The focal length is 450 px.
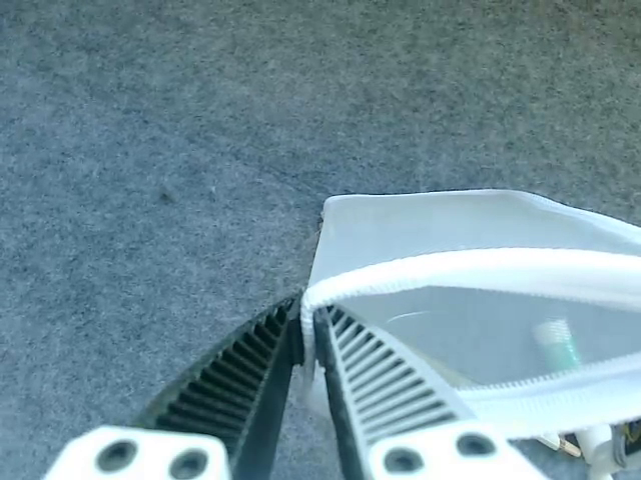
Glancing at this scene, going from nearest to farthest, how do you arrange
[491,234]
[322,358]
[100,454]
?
[100,454]
[322,358]
[491,234]

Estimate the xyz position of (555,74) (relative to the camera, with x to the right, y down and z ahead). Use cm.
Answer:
(17.8, -12.6, 34.5)

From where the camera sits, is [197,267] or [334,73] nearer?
[197,267]

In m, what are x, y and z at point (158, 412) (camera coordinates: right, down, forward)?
(-0.031, 0.033, 0.087)

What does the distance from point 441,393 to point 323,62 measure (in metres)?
0.316

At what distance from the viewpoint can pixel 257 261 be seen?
308 mm

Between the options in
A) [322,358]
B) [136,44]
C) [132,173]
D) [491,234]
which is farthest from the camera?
[136,44]

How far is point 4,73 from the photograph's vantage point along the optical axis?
1.196ft

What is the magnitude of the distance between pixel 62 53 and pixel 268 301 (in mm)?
270

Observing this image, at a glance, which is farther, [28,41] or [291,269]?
[28,41]

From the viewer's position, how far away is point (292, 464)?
269 mm

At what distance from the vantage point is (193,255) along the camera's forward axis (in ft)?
1.021

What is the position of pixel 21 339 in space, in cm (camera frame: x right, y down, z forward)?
(-19.7, 6.6, 29.8)

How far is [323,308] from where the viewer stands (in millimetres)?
130

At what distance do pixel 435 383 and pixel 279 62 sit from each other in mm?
319

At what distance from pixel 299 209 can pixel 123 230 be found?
0.125 metres

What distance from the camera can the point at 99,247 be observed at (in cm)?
31.6

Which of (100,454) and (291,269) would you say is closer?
(100,454)

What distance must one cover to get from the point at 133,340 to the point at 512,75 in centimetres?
33.3

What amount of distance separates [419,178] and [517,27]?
0.156 metres

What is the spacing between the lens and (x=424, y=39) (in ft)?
1.183

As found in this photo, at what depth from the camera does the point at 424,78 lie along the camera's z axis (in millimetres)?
349

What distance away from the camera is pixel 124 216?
322mm
